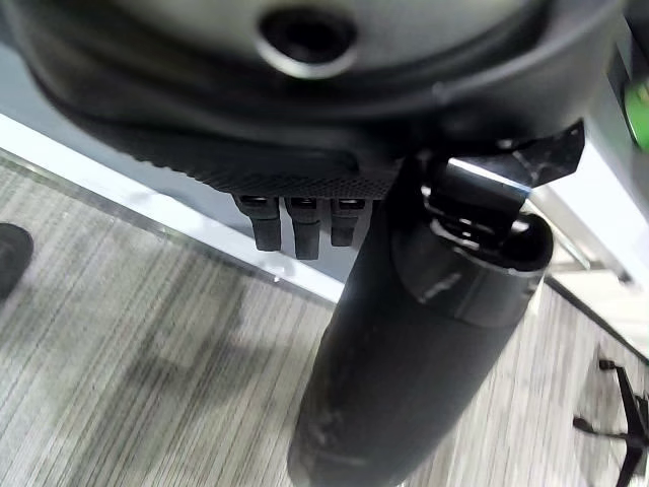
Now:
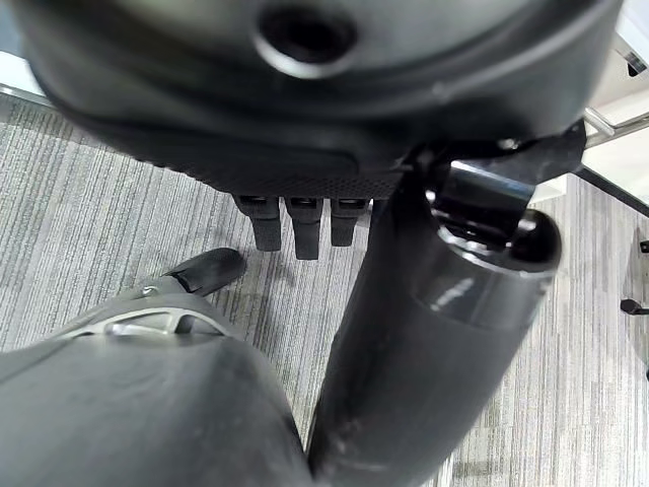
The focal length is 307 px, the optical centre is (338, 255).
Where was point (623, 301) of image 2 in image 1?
[575, 419]
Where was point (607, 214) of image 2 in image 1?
[573, 328]
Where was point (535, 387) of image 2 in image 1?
out of view
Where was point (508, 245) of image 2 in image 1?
on the gripper
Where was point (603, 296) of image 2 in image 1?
[558, 410]
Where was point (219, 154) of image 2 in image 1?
on the gripper
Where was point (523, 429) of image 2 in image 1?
out of view
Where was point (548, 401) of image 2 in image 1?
out of view
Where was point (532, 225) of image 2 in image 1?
on the gripper
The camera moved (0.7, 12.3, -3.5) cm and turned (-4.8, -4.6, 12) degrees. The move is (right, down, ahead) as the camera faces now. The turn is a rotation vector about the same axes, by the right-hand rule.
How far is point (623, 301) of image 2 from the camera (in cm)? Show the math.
In image 1: (575, 419)
Lens distortion: small
Without the rotation = (575, 419) rotated by (4.8, 4.6, -12) degrees = (636, 341)
Parallax in y = 341 - 301 = 40 px
Pixels from centre = 341 - 255 = 86 px
Depth = (focal length * move down - pixels from centre * move ahead) / parallax = (307 * 12.3 - 86 * (-3.5)) / 40 = (3776.1 - (-301)) / 40 = 4077.1 / 40 = 101.9 cm
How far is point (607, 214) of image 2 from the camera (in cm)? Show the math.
In image 1: (573, 328)
Lens distortion: small
Without the rotation = (573, 328) rotated by (4.8, 4.6, -12) degrees = (620, 250)
Parallax in y = 250 - 214 = 36 px
Pixels from centre = 250 - 255 = -5 px
Depth = (focal length * move down - pixels from centre * move ahead) / parallax = (307 * 12.3 - (-5) * (-3.5)) / 36 = (3776.1 - 17.5) / 36 = 3758.6 / 36 = 104.4 cm
